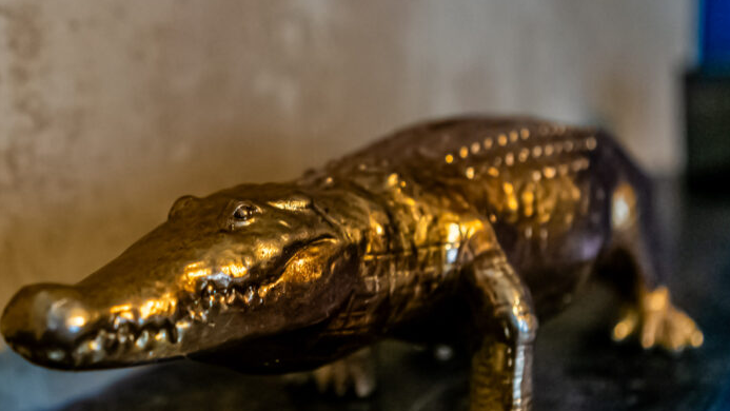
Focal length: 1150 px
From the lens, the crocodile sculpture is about 43 centimetres away.
